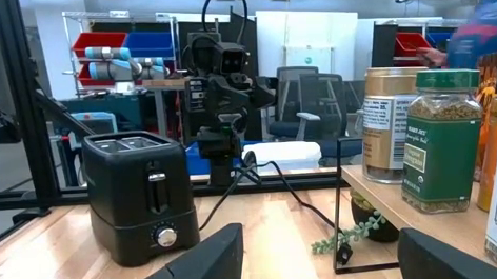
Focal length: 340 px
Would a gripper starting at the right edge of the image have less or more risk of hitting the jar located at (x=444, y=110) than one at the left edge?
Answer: more
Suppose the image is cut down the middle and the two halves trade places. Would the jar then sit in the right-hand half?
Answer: no
